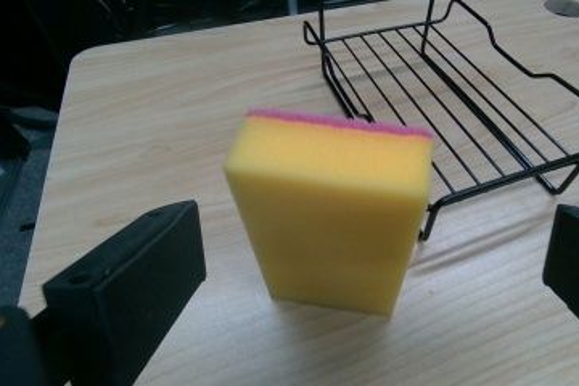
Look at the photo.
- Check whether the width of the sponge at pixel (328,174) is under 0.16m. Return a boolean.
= true
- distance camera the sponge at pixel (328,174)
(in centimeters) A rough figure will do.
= 11
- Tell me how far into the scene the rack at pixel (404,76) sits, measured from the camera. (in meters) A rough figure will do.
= 0.33
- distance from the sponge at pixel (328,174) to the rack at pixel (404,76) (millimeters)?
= 253
